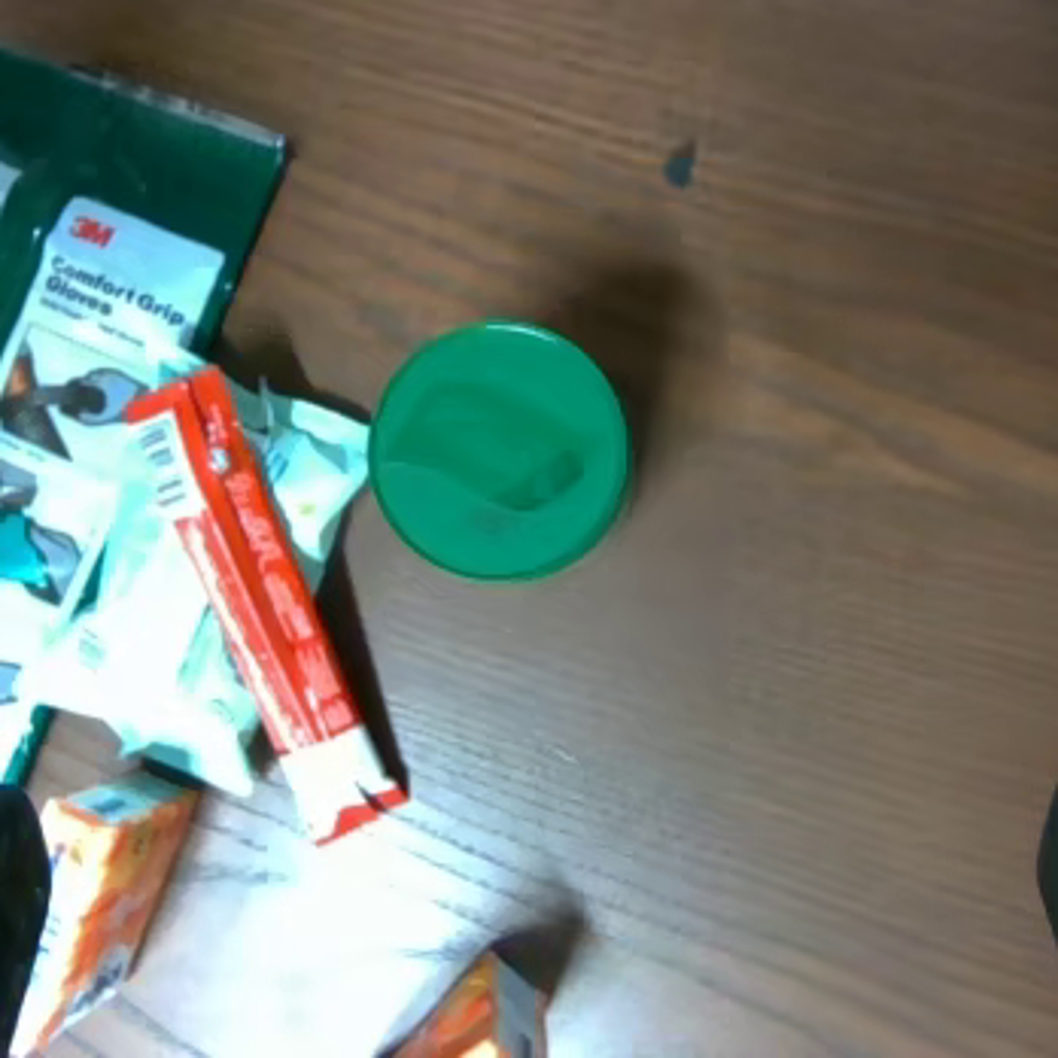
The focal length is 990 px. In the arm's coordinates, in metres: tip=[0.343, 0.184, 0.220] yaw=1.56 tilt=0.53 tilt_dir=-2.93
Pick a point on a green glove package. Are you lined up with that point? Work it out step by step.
Green glove package: at (65, 235)
Where the gripper would land: (619, 677)
Offset right in the picture: about -0.191 m
Offset up in the picture: about 0.149 m
Picture right, in the arm's axes = (cos(yaw), sin(yaw)) = (cos(1.56), sin(1.56)) = (0.011, 1.000)
Picture up, in the arm's axes = (-sin(yaw), cos(yaw)) = (-1.000, 0.011)
Move = offset right * picture right + offset up * picture up = -0.191 * (0.011, 1.000) + 0.149 * (-1.000, 0.011) = (-0.151, -0.189) m
New position = tip + move = (0.343, 0.184) + (-0.151, -0.189) = (0.192, -0.005) m
Length of the move = sqrt((-0.151)^2 + (-0.189)^2) = 0.242 m
Lined up (within 0.02 m)? 0.242 >= 0.02, so no
